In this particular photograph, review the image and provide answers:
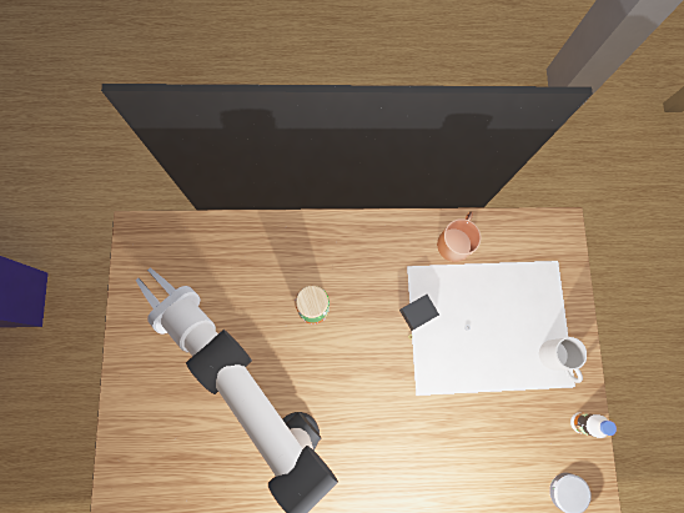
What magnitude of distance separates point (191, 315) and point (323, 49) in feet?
6.20

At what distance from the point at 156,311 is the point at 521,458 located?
88.5 centimetres

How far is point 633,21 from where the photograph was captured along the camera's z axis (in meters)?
1.85

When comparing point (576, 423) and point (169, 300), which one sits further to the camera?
point (576, 423)

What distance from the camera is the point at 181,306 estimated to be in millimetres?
964

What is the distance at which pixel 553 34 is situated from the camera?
8.322 feet

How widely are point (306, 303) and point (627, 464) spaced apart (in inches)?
68.79

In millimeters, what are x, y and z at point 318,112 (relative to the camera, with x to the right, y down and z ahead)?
(-62, -385, 1397)

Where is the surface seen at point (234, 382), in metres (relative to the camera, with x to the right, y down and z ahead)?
(-0.180, 0.209, 0.872)

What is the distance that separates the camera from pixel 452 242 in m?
1.32

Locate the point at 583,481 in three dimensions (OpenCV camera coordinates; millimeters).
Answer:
(552, 513, 1177)

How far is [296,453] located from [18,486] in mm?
1766

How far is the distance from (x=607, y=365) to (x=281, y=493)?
1.86 m

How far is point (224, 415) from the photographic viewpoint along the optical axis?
1.22m

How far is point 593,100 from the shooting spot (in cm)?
246.4

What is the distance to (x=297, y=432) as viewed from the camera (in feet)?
3.47

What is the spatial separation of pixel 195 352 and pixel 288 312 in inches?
15.11

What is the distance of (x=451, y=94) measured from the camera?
1.31 meters

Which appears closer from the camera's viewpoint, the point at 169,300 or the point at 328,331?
the point at 169,300

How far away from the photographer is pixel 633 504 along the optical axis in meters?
2.07
